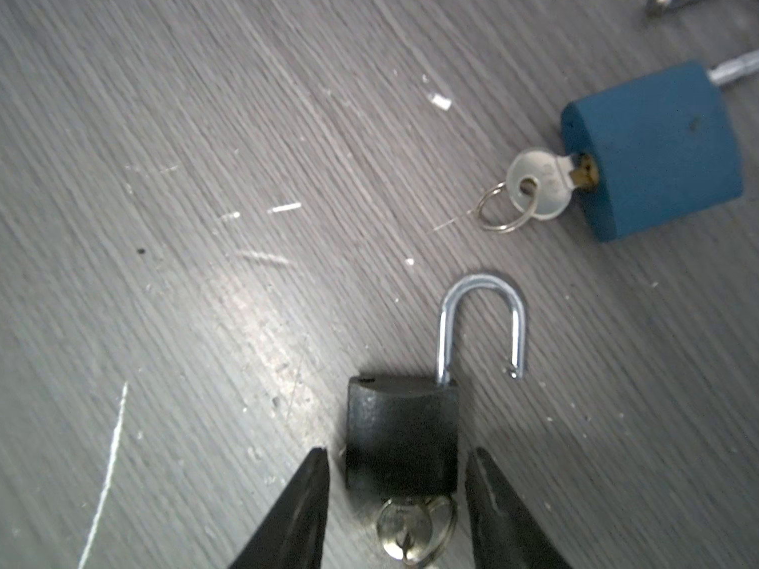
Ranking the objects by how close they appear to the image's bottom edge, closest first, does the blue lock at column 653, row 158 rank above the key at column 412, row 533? no
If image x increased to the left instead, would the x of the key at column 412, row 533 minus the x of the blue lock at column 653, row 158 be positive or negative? positive
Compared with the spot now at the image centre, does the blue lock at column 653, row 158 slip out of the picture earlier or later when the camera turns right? later
